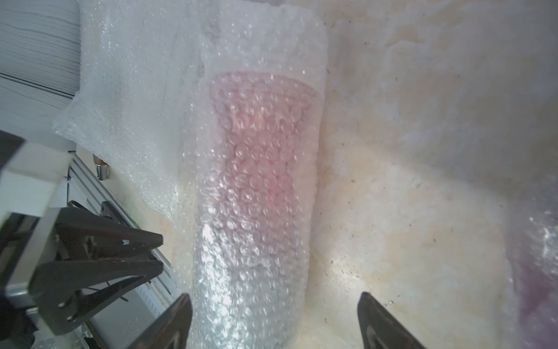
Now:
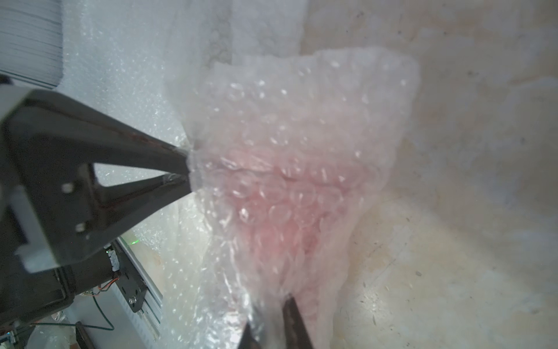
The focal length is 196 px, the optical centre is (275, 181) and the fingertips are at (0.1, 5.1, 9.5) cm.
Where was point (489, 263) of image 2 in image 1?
[390, 161]
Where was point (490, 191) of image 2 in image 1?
[384, 113]
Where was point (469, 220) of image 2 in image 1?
[376, 135]
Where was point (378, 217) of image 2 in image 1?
[325, 147]
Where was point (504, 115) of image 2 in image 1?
[385, 65]
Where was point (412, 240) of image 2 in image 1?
[346, 158]
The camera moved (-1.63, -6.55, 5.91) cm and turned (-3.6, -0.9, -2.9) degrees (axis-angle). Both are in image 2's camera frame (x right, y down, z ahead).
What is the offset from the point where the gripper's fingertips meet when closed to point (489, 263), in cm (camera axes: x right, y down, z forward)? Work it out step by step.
Match in image 1: (390, 161)
Lens distortion: small
Without the rotation = (390, 161) rotated by (3.6, 0.9, 2.9) degrees = (396, 154)
Parallax in y = 154 - 263 = -109 px
Pixels from centre = 154 - 181 = -27 px
Depth = (focal length · move down - pixels from centre · move ahead) / parallax = (196 · (-6.55) - (-27) · 5.91) / (-109) = (-1283.8 - (-159.57)) / (-109) = -1124.23 / (-109) = 10.3 cm
Right of the camera ≈ 11.3 cm
Down from the camera ≈ 4.0 cm
From the fingertips = (right, down, depth) - fingertips = (11.3, 4.0, 10.3) - (0.1, 5.1, 9.5) = (11.2, -1.1, 0.8) cm
Between the fingers? no
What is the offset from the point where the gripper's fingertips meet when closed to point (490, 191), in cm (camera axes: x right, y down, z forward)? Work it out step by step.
Match in image 1: (384, 113)
Lens distortion: small
Without the rotation = (384, 113) rotated by (3.6, 0.9, 2.9) degrees = (394, 104)
Parallax in x = 394 - 490 = -96 px
Pixels from centre = 394 - 275 = 119 px
Depth = (focal length · move right - pixels from centre · move ahead) / parallax = (196 · (-1.63) - 119 · 5.91) / (-96) = (-319.48 - 703.29) / (-96) = -1022.77 / (-96) = 10.7 cm
Right of the camera = (x - centre x) · depth / focal length = (490 - 275) · 10.7 / 196 = 11.7 cm
Down from the camera = (y - centre y) · depth / focal length = (191 - 181) · 10.7 / 196 = 0.5 cm
From the fingertips = (right, down, depth) - fingertips = (11.7, 0.5, 10.7) - (0.1, 5.1, 9.5) = (11.6, -4.6, 1.2) cm
Between the fingers? no
